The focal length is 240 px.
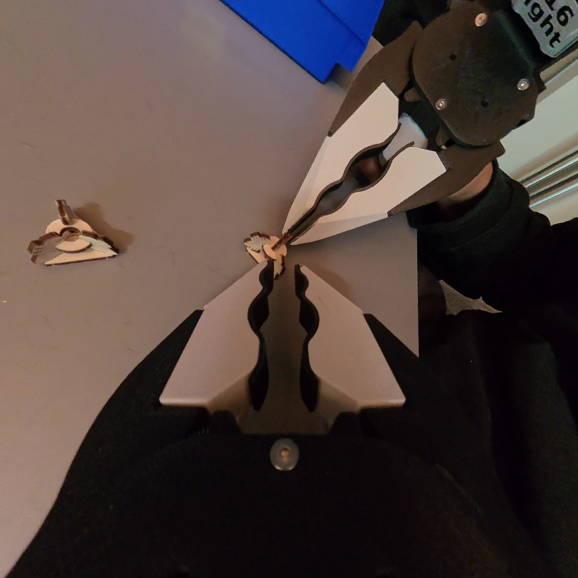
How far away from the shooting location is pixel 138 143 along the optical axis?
0.154 metres

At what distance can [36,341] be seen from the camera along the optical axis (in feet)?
0.347

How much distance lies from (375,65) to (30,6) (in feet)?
0.702

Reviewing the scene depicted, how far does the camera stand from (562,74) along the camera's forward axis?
1.879 meters

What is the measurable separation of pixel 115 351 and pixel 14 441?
0.043m

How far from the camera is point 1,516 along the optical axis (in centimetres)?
8.7

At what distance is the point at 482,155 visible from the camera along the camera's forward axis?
14.1cm

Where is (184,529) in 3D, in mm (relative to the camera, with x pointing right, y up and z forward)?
(-18, -40, 41)

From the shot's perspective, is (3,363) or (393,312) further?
(393,312)

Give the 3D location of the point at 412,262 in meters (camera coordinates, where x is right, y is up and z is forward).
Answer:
(0.125, 0.027, 0.246)

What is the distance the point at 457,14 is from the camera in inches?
5.03

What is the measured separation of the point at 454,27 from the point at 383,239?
141 millimetres

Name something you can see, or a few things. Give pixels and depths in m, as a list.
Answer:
- small wooden assembly (265, 248): 0.157 m
- table (156, 141): 0.161 m
- blue bin (306, 31): 0.234 m

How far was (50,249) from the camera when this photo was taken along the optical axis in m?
0.109

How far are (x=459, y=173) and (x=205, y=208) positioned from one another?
0.521ft

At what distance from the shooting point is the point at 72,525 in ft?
0.144

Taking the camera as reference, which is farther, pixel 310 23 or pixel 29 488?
pixel 310 23

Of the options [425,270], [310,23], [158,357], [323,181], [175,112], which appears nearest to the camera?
[158,357]
